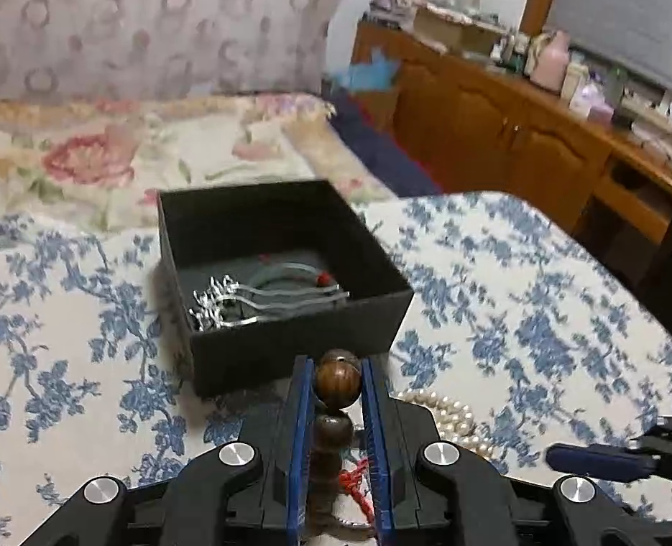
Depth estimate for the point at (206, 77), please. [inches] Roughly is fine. 76 inches
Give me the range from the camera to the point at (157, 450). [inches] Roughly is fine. 8 inches
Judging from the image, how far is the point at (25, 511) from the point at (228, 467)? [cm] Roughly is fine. 17 centimeters
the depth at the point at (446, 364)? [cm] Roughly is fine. 29 centimeters
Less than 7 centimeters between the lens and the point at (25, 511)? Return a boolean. false
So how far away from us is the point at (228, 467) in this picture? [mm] 76 millimeters
